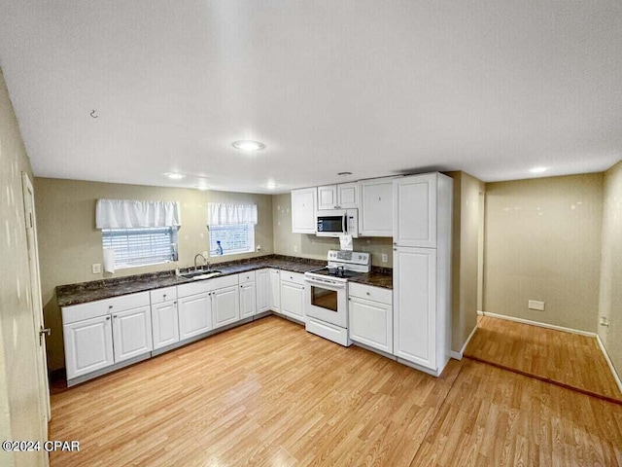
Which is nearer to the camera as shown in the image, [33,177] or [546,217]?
[33,177]

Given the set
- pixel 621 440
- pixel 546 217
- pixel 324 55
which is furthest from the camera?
pixel 546 217

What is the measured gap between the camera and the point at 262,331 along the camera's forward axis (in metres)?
4.02

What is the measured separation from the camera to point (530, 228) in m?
3.78

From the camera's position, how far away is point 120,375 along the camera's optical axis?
116 inches

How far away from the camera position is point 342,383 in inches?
107

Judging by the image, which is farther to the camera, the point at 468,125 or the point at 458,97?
the point at 468,125

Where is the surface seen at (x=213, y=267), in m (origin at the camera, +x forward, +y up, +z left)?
(4.40, -0.57, 1.66)

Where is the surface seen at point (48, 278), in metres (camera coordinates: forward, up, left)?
(2.94, -0.51, 2.98)

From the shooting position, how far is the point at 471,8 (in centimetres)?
69

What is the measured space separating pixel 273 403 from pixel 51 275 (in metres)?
2.90

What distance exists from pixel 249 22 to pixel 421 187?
2430 mm

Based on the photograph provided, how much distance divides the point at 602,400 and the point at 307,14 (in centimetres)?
378

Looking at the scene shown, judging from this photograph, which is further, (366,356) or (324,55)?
(366,356)

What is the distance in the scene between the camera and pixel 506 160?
246cm

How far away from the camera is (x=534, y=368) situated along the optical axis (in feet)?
9.43

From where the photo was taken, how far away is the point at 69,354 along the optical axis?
267 centimetres

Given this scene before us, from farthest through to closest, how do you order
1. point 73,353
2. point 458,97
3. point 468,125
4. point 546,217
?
1. point 546,217
2. point 73,353
3. point 468,125
4. point 458,97

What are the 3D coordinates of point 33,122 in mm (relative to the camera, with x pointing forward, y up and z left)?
(1372, 589, 1468)

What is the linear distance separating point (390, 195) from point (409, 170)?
17.6 inches

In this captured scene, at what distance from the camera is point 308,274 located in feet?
12.8

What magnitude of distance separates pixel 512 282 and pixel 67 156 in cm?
554

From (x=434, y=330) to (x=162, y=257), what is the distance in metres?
3.81
